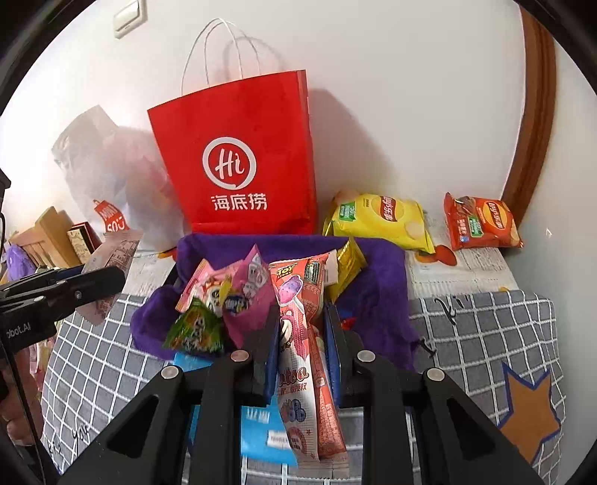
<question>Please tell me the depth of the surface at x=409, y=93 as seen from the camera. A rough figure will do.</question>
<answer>It's 11 inches away.</answer>
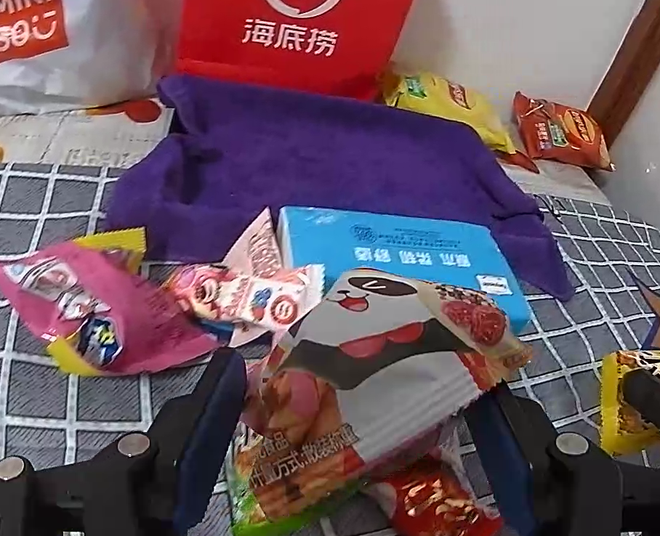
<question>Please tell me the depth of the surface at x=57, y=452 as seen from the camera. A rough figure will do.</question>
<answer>It's 7 inches away.</answer>
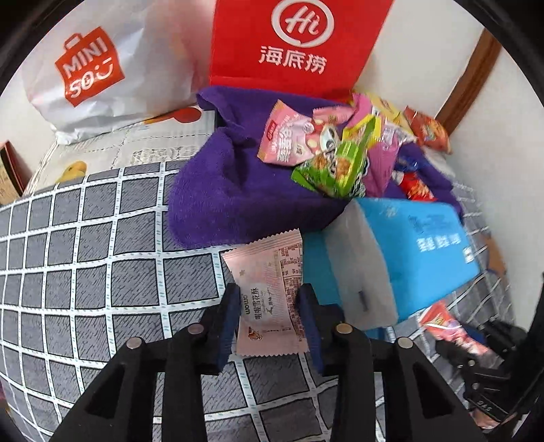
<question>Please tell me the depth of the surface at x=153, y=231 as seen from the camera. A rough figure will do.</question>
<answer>It's 6 inches away.</answer>
